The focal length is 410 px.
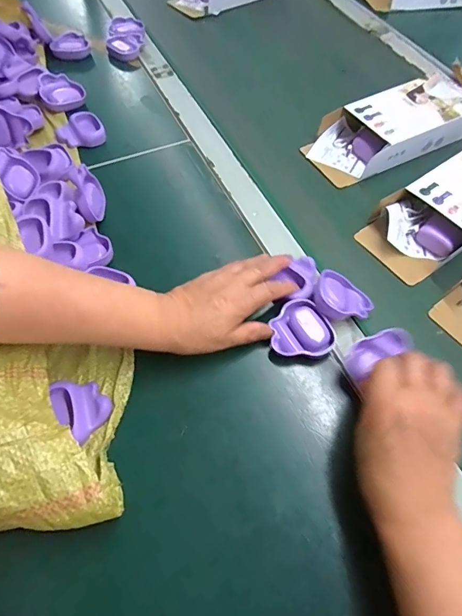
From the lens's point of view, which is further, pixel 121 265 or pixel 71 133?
pixel 71 133

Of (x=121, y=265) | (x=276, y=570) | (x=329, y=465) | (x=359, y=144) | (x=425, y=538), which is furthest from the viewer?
(x=359, y=144)

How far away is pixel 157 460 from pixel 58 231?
10.19 inches

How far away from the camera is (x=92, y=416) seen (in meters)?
0.38

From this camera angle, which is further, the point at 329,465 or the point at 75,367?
the point at 75,367

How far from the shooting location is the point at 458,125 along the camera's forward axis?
0.55 metres

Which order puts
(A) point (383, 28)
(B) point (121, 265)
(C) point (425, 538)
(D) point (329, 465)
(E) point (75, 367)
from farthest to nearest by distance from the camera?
(A) point (383, 28)
(B) point (121, 265)
(E) point (75, 367)
(D) point (329, 465)
(C) point (425, 538)

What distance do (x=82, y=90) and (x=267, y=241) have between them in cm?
36.7

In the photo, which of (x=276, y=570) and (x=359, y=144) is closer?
(x=276, y=570)

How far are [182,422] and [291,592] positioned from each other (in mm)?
159

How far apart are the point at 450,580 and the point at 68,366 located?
0.35 m

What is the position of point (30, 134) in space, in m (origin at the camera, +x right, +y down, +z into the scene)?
(-0.274, -0.238, 0.563)

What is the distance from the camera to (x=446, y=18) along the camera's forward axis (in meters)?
0.82

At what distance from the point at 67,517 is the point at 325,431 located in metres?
0.22

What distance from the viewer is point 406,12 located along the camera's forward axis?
779 mm

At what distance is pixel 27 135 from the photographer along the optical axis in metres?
0.55

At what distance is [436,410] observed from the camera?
0.30 m

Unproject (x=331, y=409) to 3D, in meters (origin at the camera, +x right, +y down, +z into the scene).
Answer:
(0.094, 0.094, 0.387)

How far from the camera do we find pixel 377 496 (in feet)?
0.97

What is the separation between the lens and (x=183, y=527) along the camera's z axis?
1.165ft

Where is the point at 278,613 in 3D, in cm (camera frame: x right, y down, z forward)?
(3.5, 22.4, 31.2)

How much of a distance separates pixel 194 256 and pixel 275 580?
316 millimetres

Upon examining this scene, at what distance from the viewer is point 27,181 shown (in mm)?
492
